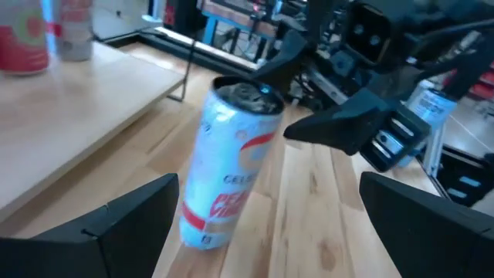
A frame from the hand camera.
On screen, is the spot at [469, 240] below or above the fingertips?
below

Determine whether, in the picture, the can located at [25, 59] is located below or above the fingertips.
above

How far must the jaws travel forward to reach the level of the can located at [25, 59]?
19.5 centimeters

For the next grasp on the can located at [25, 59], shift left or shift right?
left

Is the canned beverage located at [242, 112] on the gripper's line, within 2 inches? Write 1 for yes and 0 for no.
1

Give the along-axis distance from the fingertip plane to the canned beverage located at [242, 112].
5.6 centimeters

